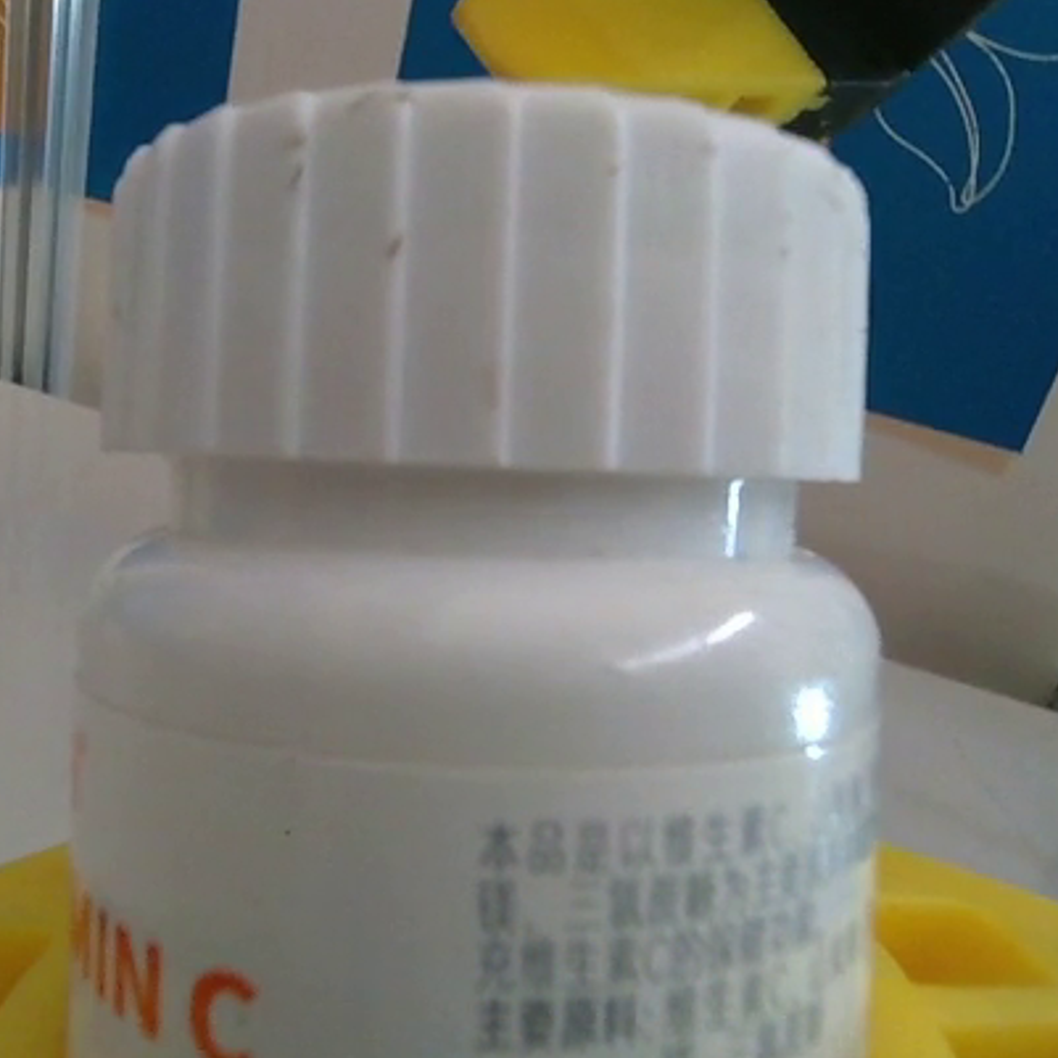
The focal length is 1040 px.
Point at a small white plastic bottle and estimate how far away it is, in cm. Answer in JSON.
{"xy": [476, 724], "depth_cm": 3.9}
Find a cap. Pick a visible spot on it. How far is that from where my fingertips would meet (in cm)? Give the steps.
Where the fingertips would meet: at (446, 856), depth ≈ 9.4 cm
Cap: at (470, 273), depth ≈ 4.1 cm
Forward = object depth − fingertip depth = 4.1 − 9.4 = -5.3 cm
Right of the fingertips ≈ 0.0 cm
Down from the fingertips ≈ -4.3 cm
Distance = √(forward² + right² + down²) = √((-5.3)² + 0.0² + (-4.3)²) = 6.8 cm
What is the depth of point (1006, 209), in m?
0.564
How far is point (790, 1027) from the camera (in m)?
0.048
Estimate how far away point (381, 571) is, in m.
0.042
